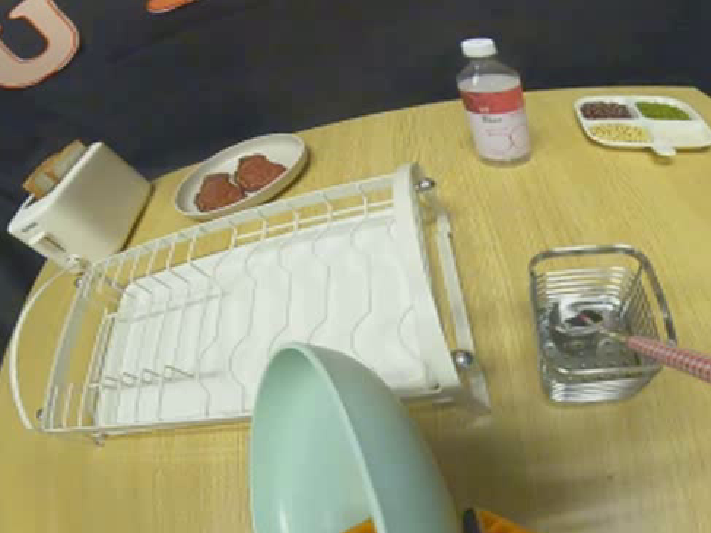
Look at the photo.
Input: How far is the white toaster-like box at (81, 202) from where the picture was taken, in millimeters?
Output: 592 millimeters.
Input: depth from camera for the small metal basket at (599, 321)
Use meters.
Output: 0.332 meters.
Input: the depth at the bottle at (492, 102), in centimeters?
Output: 42.8 centimeters.
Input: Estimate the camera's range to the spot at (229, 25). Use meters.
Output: 0.592 meters.
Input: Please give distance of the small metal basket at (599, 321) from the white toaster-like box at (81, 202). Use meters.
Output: 0.649 meters.
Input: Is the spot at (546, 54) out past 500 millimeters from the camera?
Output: Yep.
